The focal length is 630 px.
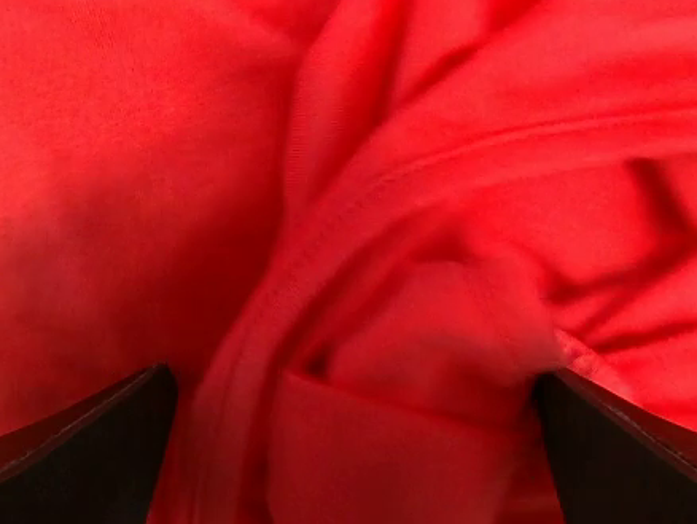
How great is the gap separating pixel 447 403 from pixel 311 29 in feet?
0.265

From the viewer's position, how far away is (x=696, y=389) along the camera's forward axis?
139 millimetres

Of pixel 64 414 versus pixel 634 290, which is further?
pixel 634 290

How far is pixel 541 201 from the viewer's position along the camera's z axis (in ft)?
0.426

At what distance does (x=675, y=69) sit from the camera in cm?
11.7

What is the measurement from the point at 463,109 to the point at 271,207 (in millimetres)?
45

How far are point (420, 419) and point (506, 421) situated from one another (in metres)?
0.020

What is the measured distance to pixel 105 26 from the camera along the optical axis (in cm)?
12.7

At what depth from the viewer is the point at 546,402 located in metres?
0.135

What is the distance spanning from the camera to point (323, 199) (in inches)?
4.80

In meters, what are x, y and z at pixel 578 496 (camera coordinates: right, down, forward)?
(0.045, 0.046, 0.117)

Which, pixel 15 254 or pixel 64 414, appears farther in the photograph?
pixel 15 254

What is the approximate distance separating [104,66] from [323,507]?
0.100 meters

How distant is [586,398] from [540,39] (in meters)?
0.067

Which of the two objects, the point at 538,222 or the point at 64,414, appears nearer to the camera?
the point at 64,414

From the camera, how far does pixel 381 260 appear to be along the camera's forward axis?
0.124 m

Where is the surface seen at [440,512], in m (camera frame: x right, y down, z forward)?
(0.019, 0.052, 0.125)

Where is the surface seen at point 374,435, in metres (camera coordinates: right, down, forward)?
(0.005, 0.035, 0.124)

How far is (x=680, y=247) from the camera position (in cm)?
13.5

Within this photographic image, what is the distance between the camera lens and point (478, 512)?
0.126 m

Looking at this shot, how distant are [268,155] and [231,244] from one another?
21 millimetres
